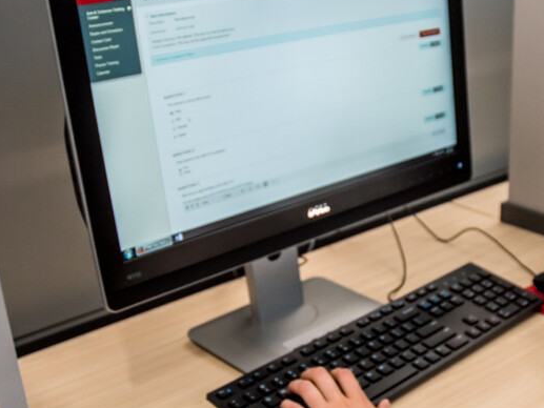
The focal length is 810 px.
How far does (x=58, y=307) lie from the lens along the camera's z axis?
1068mm

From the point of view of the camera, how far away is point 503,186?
4.84 ft

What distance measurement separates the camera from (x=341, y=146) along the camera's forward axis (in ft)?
3.19

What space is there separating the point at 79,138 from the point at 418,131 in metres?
0.45

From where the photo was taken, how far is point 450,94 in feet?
3.49

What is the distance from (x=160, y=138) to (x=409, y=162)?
0.35 m

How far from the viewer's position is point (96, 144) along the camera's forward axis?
2.59 feet

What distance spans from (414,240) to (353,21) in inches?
16.9

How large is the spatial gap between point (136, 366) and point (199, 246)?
19 cm

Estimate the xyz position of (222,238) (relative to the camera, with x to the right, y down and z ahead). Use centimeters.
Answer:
(-5, 4, 90)

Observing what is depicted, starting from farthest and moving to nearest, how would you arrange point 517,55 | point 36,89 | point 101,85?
point 517,55, point 36,89, point 101,85

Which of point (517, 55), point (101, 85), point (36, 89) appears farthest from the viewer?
point (517, 55)

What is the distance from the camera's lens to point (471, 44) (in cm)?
140

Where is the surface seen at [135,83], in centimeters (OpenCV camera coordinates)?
(-13, -11, 81)

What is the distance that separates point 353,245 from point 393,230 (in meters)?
0.08

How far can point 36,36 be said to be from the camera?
3.14 feet

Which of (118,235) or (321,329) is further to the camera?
(321,329)

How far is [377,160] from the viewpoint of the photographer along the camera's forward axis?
39.8 inches

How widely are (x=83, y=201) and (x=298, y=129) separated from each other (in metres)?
0.26

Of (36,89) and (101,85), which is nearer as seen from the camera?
(101,85)

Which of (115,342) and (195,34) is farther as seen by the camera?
(115,342)

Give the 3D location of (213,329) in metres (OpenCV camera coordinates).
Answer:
(-0.07, 0.16, 1.02)

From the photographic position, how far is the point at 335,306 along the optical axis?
3.41 ft
